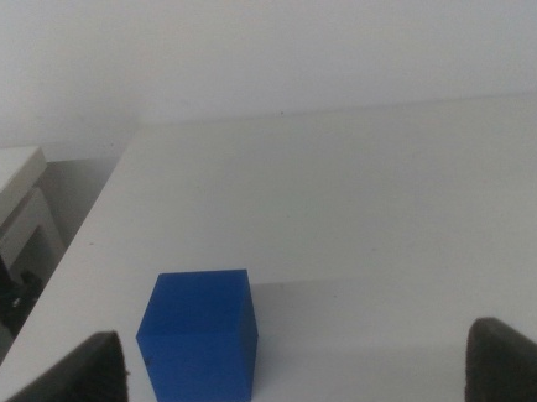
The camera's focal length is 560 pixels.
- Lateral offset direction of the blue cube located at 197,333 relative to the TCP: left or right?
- left
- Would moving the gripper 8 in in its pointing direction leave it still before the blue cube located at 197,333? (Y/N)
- N
